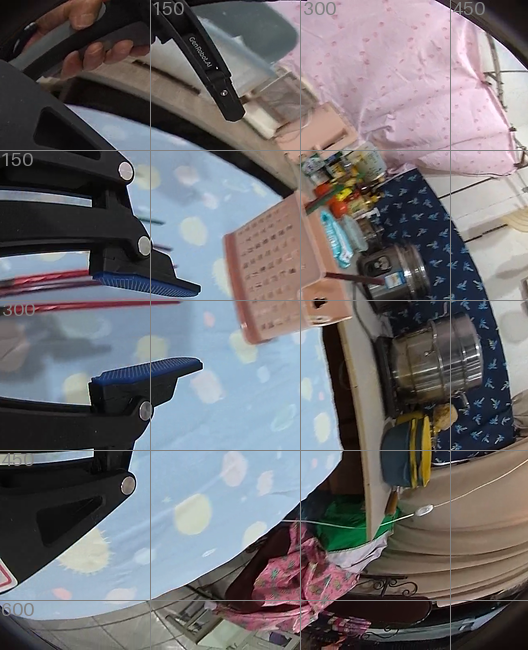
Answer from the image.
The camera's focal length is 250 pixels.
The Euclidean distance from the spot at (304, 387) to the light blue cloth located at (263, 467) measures 17.7 cm.
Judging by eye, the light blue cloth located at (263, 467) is 32.2 cm from the camera.
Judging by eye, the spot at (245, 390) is 34.0 cm from the camera.
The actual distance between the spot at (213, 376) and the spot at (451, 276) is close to 113.5 cm.
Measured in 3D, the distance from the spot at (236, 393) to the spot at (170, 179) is 34.2 cm.
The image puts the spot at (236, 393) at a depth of 32.7 cm.
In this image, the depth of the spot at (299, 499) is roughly 36.2 cm.
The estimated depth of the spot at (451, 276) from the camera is 87.1 cm.
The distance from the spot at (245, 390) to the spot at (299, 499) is 23.5 cm.
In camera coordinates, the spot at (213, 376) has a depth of 30.6 cm.
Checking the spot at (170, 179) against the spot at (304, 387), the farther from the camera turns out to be the spot at (304, 387).
